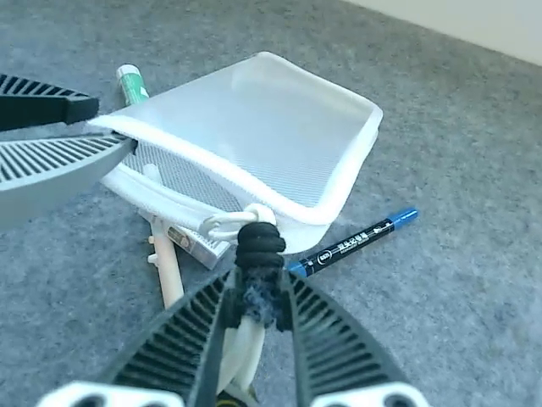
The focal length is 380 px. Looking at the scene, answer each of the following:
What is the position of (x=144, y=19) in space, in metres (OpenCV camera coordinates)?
(-0.138, -0.186, 0.386)

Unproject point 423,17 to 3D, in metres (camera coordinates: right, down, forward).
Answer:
(0.158, -0.208, 0.428)

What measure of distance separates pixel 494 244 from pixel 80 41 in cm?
39.2

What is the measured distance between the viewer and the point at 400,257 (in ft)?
0.831

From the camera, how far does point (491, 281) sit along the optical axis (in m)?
0.249

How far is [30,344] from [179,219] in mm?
121

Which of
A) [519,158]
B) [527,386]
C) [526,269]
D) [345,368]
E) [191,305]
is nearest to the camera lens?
[345,368]

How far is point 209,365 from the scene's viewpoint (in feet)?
0.298

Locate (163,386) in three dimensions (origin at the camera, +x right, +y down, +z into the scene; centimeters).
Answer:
(-2.5, 3.8, 8.0)

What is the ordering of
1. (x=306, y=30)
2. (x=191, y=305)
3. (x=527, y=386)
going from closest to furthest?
(x=191, y=305)
(x=527, y=386)
(x=306, y=30)

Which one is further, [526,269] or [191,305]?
[526,269]

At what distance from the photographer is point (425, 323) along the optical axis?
0.752 ft

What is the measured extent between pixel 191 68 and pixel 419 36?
0.243m

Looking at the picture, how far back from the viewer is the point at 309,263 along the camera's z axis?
0.753 ft

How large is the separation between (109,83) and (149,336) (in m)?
0.296

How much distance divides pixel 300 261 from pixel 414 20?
337 mm

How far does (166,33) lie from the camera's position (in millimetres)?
374

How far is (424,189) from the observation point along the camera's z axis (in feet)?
0.946

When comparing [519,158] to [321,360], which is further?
[519,158]

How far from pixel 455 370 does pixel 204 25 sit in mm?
367

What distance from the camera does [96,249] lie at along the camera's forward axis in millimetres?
239

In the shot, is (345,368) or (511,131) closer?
(345,368)

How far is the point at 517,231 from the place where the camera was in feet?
0.899
